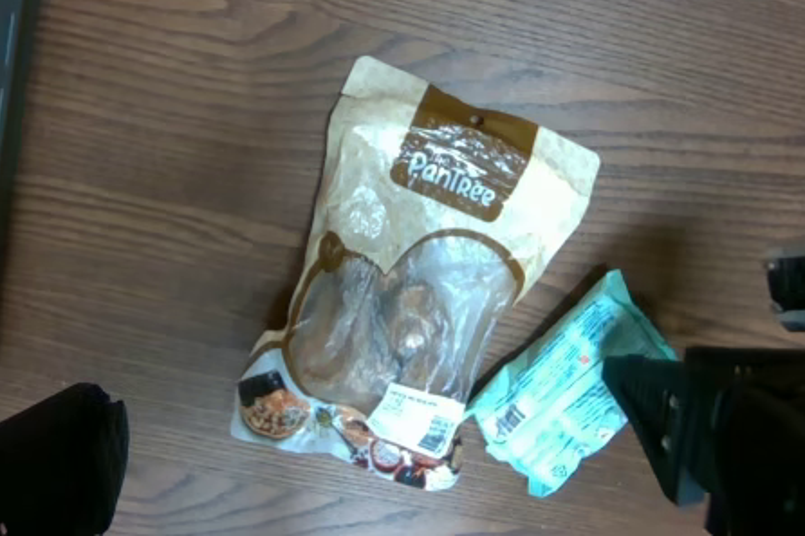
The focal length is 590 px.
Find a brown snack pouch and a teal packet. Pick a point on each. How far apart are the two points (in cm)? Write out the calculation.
Brown snack pouch: at (455, 184), depth ≈ 33.3 cm
Teal packet: at (547, 412), depth ≈ 34.4 cm
Gap across the image ≈ 14.4 cm
Depth gap = 34.4 − 33.3 = 1.1 cm
Straight-line distance = √(gap across the image² + depth gap²) = √(14.4² + 1.1²) = 14.4 cm
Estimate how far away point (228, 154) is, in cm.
34.0
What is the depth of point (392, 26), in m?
0.340
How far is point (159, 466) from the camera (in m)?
0.357
